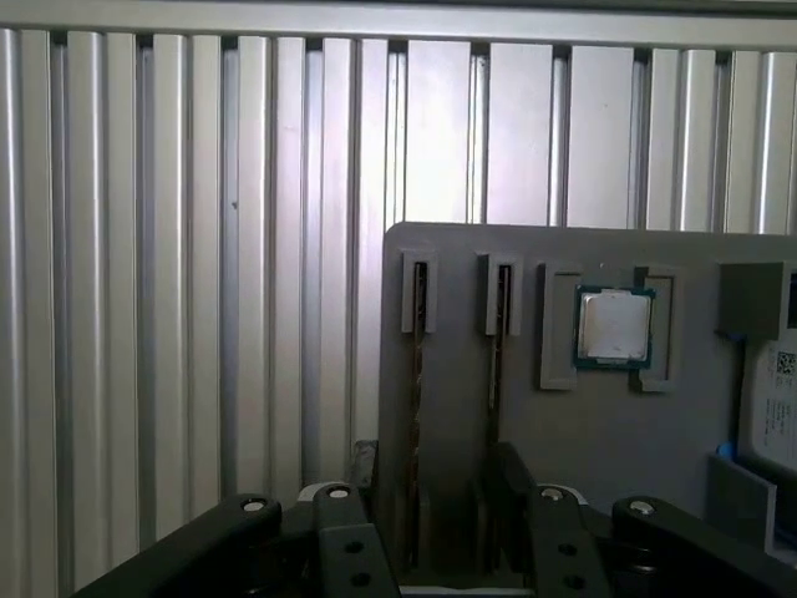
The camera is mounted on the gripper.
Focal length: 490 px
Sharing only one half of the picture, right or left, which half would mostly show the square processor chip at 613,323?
right
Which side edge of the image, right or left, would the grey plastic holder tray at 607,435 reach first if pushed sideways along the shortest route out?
right
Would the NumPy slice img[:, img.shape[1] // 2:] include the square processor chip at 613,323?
yes
